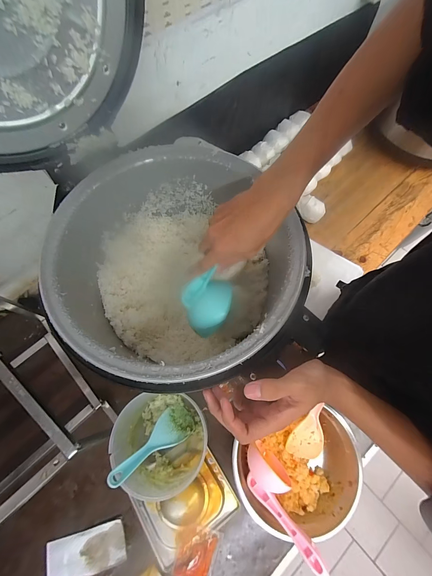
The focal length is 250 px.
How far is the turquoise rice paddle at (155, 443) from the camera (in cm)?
47.5
